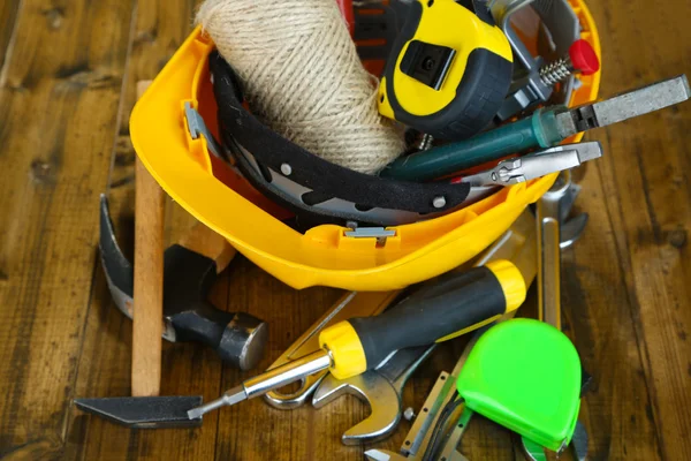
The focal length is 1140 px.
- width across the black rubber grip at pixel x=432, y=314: 1.3 inches
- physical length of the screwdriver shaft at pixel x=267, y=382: 3.7 inches
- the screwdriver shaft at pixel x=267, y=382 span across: 0.5 inches
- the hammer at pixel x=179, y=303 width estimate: 3.5 inches
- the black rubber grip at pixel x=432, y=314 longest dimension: 3.7 inches
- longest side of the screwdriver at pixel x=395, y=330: 8.9 inches
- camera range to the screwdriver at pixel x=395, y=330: 28.2 inches
